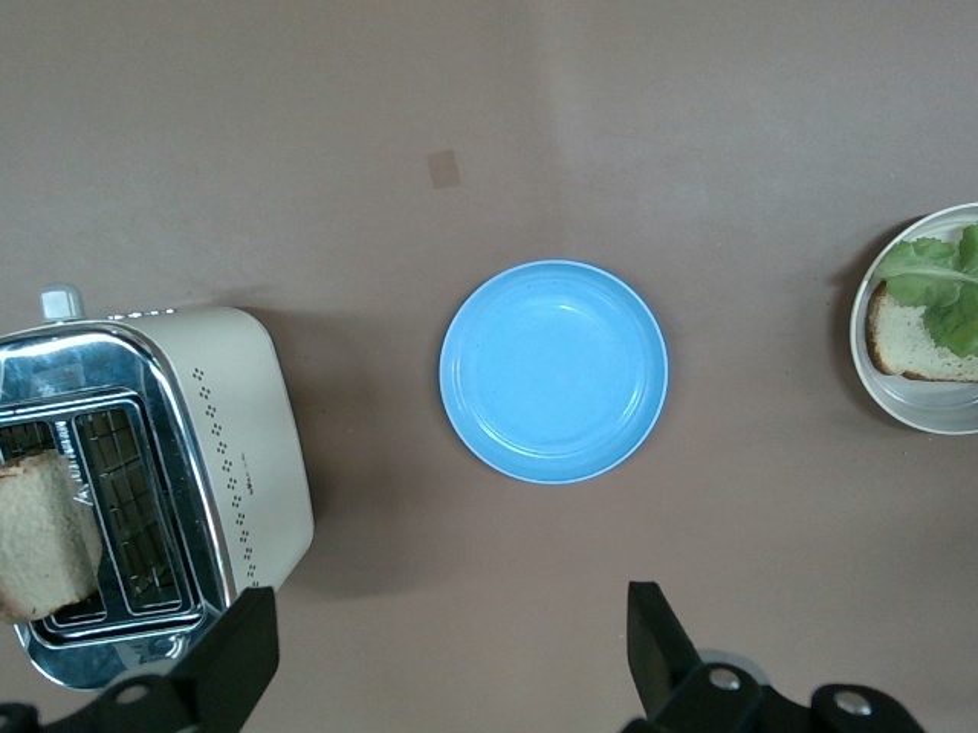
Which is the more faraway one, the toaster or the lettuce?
The lettuce.
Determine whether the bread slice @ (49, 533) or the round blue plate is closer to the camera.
The bread slice.
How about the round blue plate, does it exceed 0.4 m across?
No.
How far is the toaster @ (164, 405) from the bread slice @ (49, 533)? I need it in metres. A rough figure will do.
0.12 m.
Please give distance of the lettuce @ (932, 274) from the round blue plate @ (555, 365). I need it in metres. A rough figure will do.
0.32 m.
